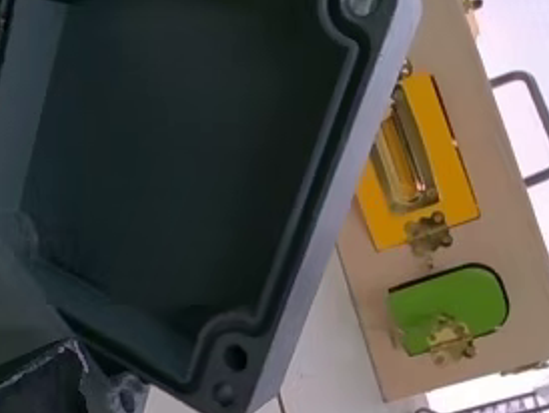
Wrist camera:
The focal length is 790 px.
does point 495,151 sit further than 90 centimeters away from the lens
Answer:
No
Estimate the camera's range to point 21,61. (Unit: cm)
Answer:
The distance between the lens and point 21,61 is 12.7 centimeters.
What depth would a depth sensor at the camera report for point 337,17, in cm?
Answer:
The z-distance from the camera to point 337,17 is 11.2 centimeters.
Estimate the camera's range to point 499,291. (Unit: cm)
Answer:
The distance between the camera and point 499,291 comes out to 48.9 centimeters.
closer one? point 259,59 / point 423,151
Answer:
In this photo, of point 259,59 and point 423,151, the one closer to the camera is point 259,59.
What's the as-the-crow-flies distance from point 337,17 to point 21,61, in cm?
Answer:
The 3D distance between point 337,17 and point 21,61 comes to 5.1 centimeters.
